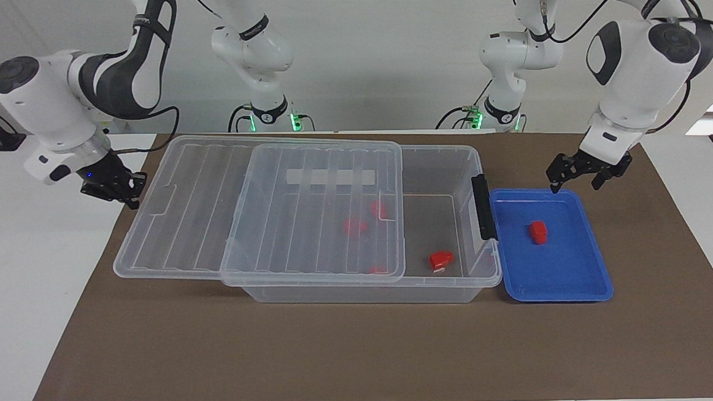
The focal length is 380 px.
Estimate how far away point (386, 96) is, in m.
1.90
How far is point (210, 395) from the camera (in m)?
0.79
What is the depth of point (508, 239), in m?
1.01
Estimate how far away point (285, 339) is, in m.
0.86
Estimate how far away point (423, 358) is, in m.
0.84
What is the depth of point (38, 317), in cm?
87.5
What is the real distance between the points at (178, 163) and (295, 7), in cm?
93.2
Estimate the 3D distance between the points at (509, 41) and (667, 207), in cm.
66.8
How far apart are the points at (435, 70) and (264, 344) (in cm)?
142.5
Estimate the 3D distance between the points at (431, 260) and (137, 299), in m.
0.72
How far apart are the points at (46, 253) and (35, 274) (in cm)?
5.8
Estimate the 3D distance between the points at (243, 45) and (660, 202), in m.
1.29
